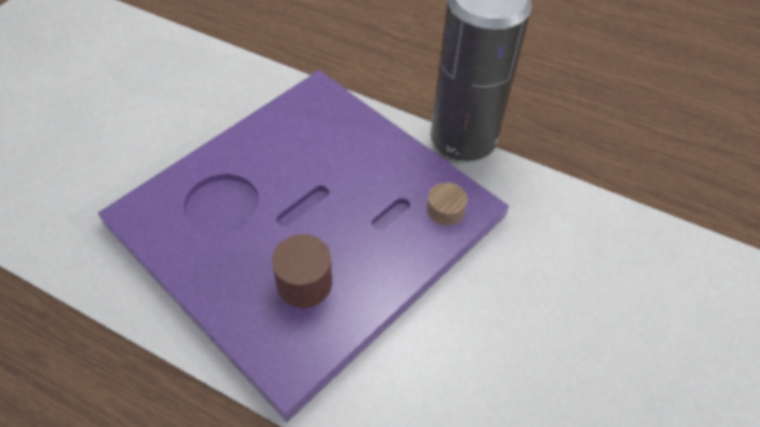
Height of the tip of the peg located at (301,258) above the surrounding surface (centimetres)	3.0
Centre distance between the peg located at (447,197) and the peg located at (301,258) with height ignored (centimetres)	11.2
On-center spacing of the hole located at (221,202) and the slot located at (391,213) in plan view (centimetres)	11.9
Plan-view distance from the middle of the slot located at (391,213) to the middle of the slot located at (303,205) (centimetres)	6.2
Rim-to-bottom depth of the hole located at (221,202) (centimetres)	0.7
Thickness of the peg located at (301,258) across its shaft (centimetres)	3.6
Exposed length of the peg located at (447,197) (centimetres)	1.4
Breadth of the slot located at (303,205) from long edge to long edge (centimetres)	1.2
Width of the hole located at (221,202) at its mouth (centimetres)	5.2
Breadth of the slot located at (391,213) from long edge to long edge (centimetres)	1.1
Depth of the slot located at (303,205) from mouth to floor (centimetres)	0.7
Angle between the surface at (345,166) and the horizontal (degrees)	0
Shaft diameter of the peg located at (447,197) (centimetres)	2.7
